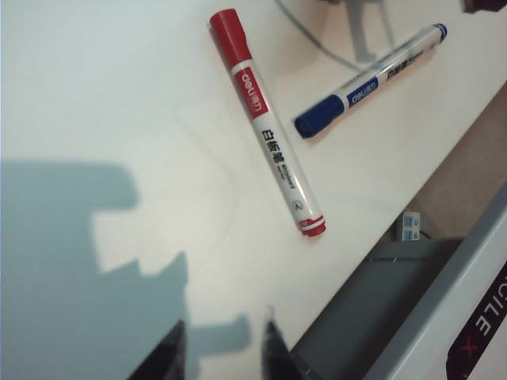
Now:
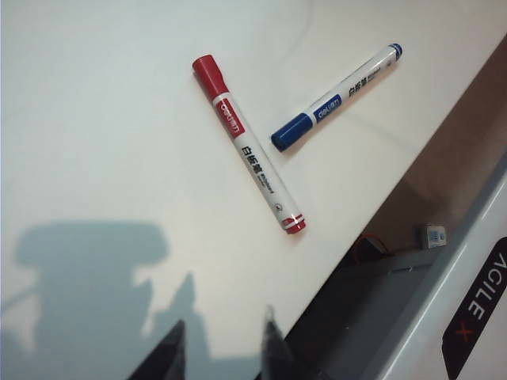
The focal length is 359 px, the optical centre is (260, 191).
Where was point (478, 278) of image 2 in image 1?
[488, 292]
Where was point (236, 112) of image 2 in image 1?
[259, 85]
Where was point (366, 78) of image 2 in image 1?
[407, 61]
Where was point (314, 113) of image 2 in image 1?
[348, 97]
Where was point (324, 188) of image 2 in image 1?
[347, 185]
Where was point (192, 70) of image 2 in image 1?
[209, 26]
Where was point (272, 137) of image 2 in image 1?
[297, 119]
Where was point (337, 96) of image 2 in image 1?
[375, 79]
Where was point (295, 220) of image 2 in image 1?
[315, 222]
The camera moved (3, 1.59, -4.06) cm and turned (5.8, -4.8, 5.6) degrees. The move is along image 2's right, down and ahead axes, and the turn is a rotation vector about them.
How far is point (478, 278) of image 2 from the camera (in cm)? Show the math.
In image 1: (488, 292)
Lens distortion: small
With the camera's turn undone = (488, 292) rotated by (-5.8, 4.8, -5.6) degrees = (553, 313)
Parallax in x = 553 − 478 = 75 px
Pixels from centre = 553 − 260 = 293 px
Depth = (focal length × move right − pixels from centre × move ahead) ÷ parallax = (359 × 3 − 293 × (-4.06)) ÷ 75 = (1077 − (-1189.58)) ÷ 75 = 2266.58 ÷ 75 = 30.2 cm
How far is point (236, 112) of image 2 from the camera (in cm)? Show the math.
In image 1: (259, 85)
Lens distortion: small
With the camera's turn undone = (259, 85) rotated by (-5.8, 4.8, -5.6) degrees = (280, 122)
Parallax in x = 280 − 236 = 44 px
Pixels from centre = 280 − 260 = 20 px
Depth = (focal length × move right − pixels from centre × move ahead) ÷ parallax = (359 × 3 − 20 × (-4.06)) ÷ 44 = (1077 − (-81.2)) ÷ 44 = 1158.2 ÷ 44 = 26.3 cm
